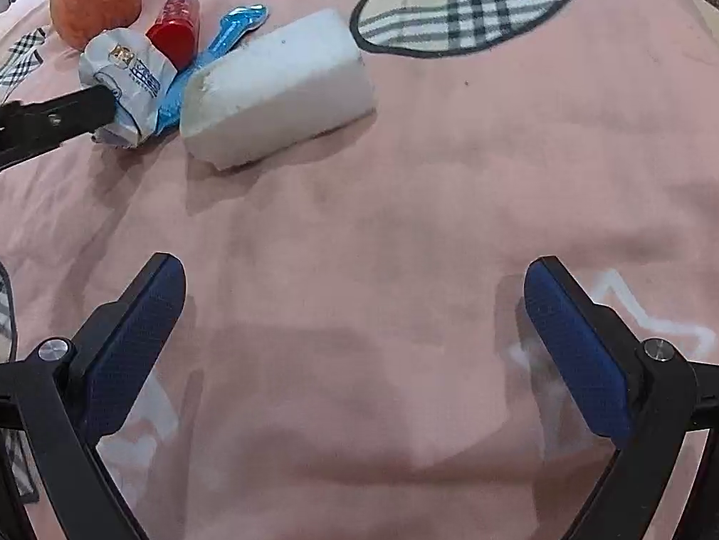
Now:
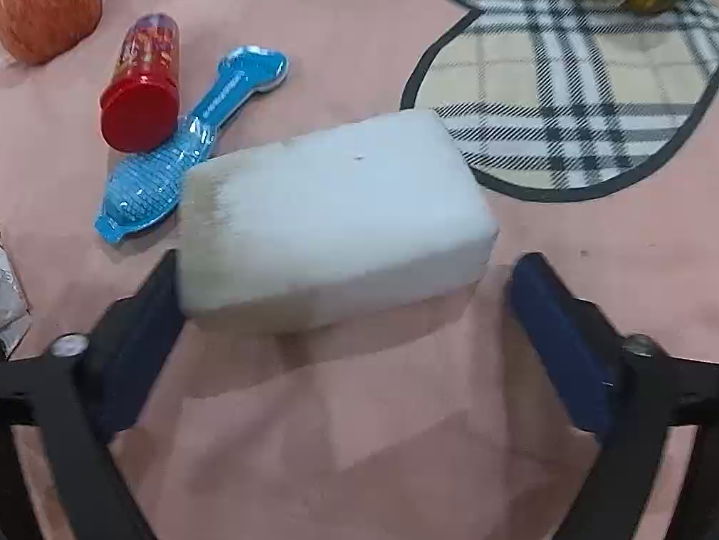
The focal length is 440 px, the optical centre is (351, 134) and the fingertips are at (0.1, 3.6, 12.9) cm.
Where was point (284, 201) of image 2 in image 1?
[239, 72]
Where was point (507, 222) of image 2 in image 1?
[410, 72]
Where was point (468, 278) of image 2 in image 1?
[365, 103]
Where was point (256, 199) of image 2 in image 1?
[225, 75]
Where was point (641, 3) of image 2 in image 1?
out of view
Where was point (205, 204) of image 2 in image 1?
[198, 85]
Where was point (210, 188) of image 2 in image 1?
[202, 77]
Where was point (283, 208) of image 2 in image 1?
[238, 75]
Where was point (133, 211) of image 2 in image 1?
[168, 109]
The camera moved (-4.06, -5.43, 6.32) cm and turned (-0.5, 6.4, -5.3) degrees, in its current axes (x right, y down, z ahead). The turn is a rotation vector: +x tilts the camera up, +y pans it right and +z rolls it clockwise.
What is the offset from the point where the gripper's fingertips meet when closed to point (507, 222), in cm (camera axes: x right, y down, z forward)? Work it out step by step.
Match in image 1: (410, 72)
Lens distortion: small
With the camera's turn undone = (410, 72) rotated by (0.5, -6.4, 5.3) degrees = (366, 72)
Parallax in y = 72 - 222 = -150 px
Pixels from centre = 72 - 134 = -62 px
Depth = (focal length · move down - pixels from centre · move ahead) / parallax = (440 · (-5.43) - (-62) · 6.32) / (-150) = (-2389.2 - (-391.84)) / (-150) = -1997.36 / (-150) = 13.3 cm
Right of the camera ≈ 5.0 cm
Down from the camera ≈ 2.8 cm
From the fingertips = (right, down, depth) - fingertips = (5.0, 2.8, 13.3) - (0.1, 3.6, 12.9) = (4.9, -0.8, 0.4) cm
Between the fingers? maybe
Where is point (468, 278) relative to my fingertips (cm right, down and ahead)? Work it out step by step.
Match in image 1: (365, 103)
Lens distortion: small
With the camera's turn undone = (365, 103) rotated by (0.5, -6.4, 5.3) degrees = (319, 98)
Parallax in y = 98 - 278 = -180 px
Pixels from centre = 98 - 134 = -36 px
Depth = (focal length · move down - pixels from centre · move ahead) / parallax = (440 · (-5.43) - (-36) · 6.32) / (-180) = (-2389.2 - (-227.52)) / (-180) = -2161.68 / (-180) = 12.0 cm
Right of the camera ≈ 3.4 cm
Down from the camera ≈ 4.2 cm
From the fingertips = (right, down, depth) - fingertips = (3.4, 4.2, 12.0) - (0.1, 3.6, 12.9) = (3.3, 0.6, -0.9) cm
Between the fingers? maybe
